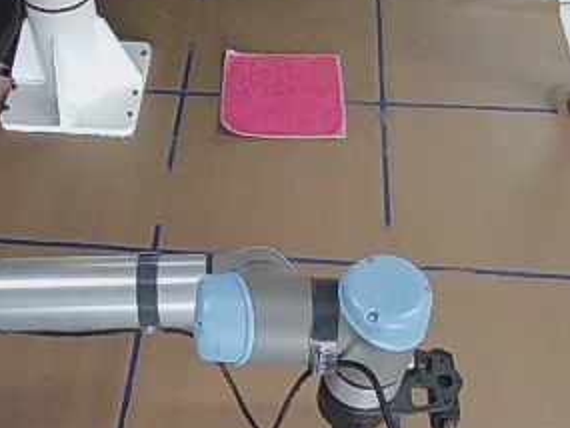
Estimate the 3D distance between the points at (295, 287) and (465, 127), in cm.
95.1
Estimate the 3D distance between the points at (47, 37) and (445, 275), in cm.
81.9
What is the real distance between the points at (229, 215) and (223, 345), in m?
0.712
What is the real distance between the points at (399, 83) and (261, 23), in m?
0.343
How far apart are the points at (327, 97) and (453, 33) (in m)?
0.355
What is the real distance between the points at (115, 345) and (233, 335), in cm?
58.9
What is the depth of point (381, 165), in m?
1.363
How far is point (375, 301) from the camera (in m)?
0.581
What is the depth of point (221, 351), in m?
0.607
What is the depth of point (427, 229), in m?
1.281
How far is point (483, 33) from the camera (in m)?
1.591
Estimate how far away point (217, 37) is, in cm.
158.1
